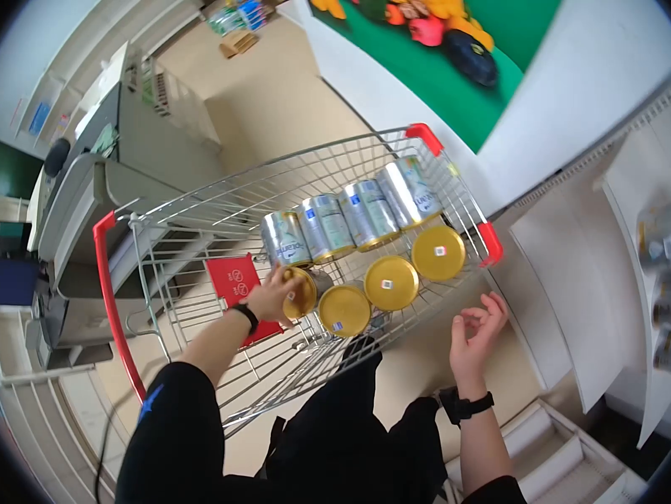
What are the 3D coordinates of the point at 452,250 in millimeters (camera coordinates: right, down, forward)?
(264, -1, 541)

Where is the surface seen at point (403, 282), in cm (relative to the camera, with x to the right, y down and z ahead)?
(15.4, 7.0, 56.4)

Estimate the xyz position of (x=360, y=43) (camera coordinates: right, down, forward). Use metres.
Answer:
(0.078, -0.677, 0.632)

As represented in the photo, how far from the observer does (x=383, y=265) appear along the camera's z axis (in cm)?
56.9

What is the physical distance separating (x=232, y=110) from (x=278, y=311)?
5.281ft

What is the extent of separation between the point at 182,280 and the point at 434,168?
1.236 meters

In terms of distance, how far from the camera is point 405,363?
101.6 cm

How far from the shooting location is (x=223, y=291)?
56.0 cm

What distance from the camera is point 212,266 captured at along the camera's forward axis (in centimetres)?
56.3

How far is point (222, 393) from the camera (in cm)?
44.4

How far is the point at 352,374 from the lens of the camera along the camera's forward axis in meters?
0.660

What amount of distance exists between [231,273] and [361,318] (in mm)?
333

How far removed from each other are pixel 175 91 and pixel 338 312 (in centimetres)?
155.2

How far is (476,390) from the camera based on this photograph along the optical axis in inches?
12.15

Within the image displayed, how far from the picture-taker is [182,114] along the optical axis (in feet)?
3.575

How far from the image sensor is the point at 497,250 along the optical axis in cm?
46.2
